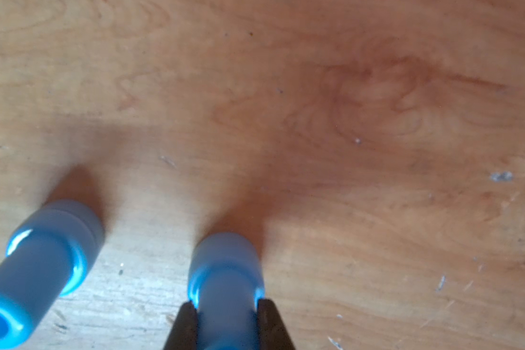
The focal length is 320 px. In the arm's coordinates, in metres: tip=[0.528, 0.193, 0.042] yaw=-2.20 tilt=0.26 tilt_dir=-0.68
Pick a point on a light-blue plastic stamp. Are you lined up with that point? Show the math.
Light-blue plastic stamp: at (226, 268)
Where the gripper would land: (230, 320)
Gap right in the image ≈ -0.001 m
Gap up in the image ≈ 0.012 m
Image right, in the arm's axes = (cos(yaw), sin(yaw)) = (cos(-2.20), sin(-2.20)) = (-0.589, -0.808)
Image up, in the arm's axes = (-sin(yaw), cos(yaw)) = (0.808, -0.589)
Move = gap right × image right + gap up × image up = -0.001 × (-0.589, -0.808) + 0.012 × (0.808, -0.589) = (0.010, -0.006) m
New position = tip + move = (0.528, 0.193) + (0.010, -0.006) = (0.538, 0.187) m
Distance to move = √(0.010² + (-0.006)²) = 0.012 m
Lined up (within 0.02 m)? 0.012 < 0.02, so yes
